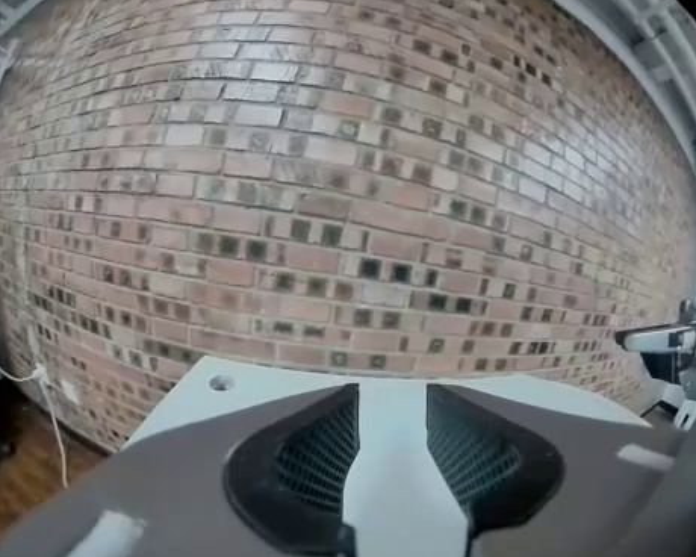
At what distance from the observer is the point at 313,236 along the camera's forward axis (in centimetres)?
50.3

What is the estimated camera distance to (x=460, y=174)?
1.582 feet

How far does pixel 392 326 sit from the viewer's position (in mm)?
550

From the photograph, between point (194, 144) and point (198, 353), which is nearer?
point (194, 144)

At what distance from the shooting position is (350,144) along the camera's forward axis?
0.47 metres

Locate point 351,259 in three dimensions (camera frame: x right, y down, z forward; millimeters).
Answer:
(8, -43, 515)

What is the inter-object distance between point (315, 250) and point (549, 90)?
89.1 cm

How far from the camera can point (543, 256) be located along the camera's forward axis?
0.53 m

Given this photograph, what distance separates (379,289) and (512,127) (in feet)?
1.91

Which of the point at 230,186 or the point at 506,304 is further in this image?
the point at 506,304

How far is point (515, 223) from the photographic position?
19.95 inches

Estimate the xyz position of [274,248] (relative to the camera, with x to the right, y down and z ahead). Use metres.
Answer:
(-0.164, -0.065, 0.506)

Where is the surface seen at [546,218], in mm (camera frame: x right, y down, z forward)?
(576, -181, 505)

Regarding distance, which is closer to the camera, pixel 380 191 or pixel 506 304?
pixel 380 191

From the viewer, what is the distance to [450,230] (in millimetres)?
508

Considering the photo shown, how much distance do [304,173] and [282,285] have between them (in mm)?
253

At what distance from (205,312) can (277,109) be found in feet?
1.64

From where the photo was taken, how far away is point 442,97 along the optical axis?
1.457 ft

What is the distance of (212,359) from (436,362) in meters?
0.59

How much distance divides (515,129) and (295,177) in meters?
0.60

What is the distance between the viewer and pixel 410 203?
49.4cm
